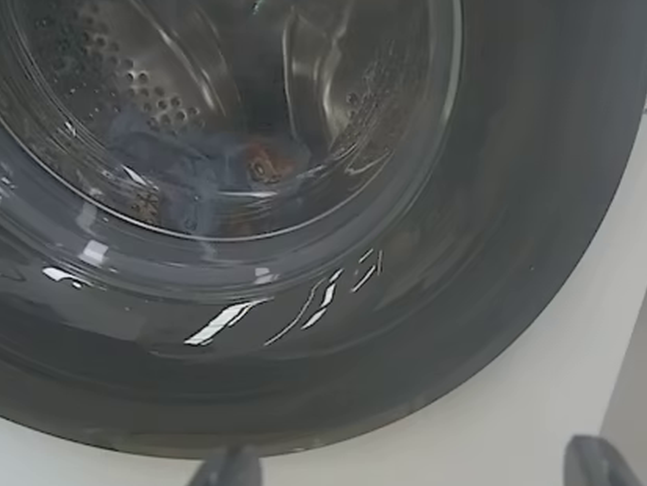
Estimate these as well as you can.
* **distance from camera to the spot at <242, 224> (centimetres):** 47.8
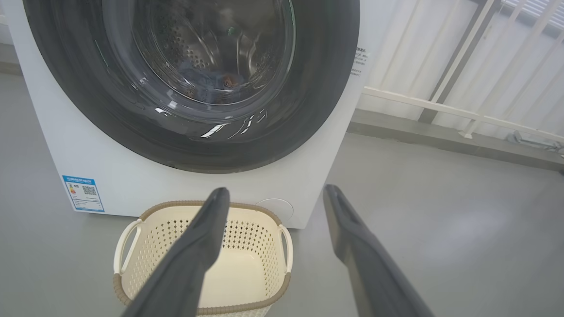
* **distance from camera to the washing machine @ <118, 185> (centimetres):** 50.2
